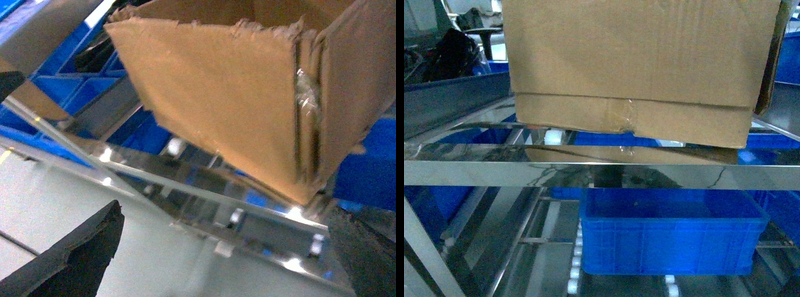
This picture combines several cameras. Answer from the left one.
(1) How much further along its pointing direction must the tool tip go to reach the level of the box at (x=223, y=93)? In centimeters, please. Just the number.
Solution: 14.9
